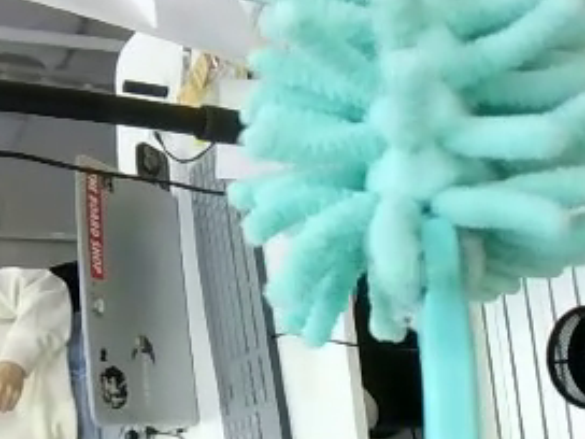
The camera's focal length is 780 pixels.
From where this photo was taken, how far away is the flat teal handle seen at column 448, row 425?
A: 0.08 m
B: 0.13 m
B
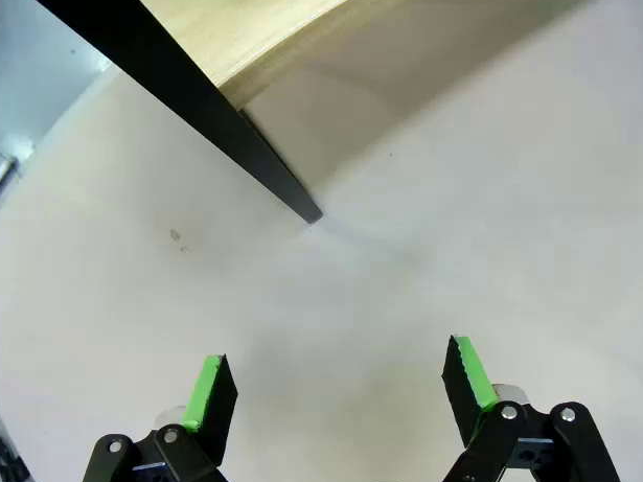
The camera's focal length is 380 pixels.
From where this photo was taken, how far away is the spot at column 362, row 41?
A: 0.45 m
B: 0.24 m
B
